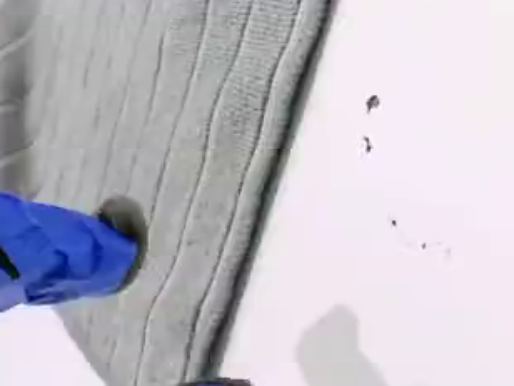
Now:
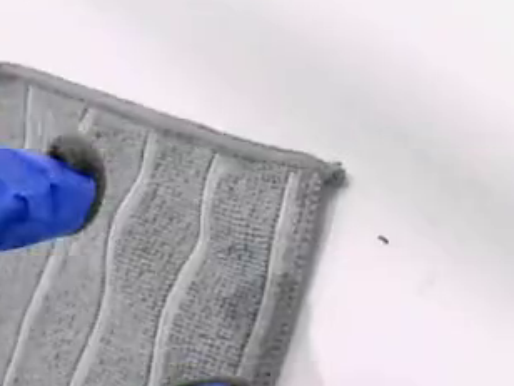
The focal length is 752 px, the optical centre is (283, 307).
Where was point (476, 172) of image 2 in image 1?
out of view
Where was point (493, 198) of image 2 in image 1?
out of view
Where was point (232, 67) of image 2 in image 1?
out of view
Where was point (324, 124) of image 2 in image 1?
out of view
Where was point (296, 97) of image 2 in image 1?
out of view
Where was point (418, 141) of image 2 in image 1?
out of view
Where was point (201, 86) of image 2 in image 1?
out of view
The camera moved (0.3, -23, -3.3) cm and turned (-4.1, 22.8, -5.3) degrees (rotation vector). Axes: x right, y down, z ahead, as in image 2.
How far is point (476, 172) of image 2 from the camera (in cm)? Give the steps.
In image 1: out of view, so can't triangulate
Estimated depth ≈ 15.9 cm
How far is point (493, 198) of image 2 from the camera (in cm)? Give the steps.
In image 1: out of view, so can't triangulate
Estimated depth ≈ 15.7 cm
